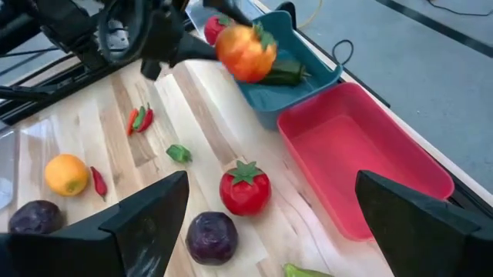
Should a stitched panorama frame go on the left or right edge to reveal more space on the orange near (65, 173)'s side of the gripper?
left
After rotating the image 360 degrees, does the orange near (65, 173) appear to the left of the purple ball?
yes
